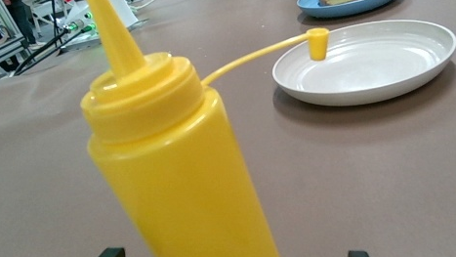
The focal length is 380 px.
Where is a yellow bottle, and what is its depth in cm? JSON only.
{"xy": [163, 148], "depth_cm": 10.9}
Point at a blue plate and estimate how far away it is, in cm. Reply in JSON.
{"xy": [311, 11], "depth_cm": 66.2}
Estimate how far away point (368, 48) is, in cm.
47.0
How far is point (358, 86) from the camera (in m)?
0.392
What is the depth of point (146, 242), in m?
0.132
